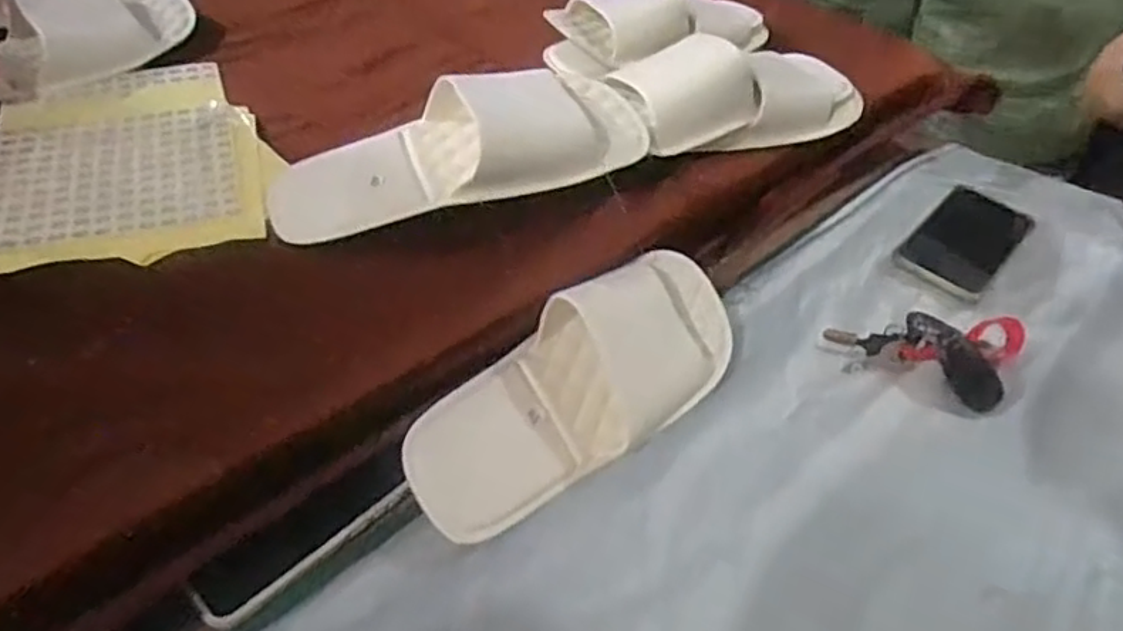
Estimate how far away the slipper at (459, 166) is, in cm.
59.1
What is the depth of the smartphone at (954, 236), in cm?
76.2
